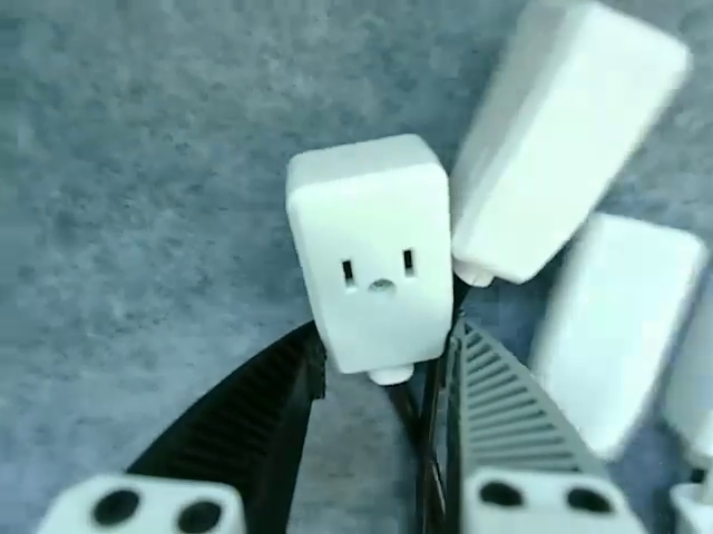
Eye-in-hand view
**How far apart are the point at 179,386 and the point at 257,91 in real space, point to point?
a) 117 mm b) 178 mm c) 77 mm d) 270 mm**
c

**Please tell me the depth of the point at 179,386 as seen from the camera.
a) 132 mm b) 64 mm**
a

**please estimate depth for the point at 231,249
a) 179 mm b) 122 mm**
b

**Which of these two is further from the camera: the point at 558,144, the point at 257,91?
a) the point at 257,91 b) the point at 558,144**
a

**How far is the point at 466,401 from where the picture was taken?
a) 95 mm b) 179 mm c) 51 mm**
a

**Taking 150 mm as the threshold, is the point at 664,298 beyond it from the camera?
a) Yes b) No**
b

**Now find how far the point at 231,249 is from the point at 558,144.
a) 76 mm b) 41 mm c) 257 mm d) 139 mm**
a

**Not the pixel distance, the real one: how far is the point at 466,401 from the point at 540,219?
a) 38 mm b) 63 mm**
a

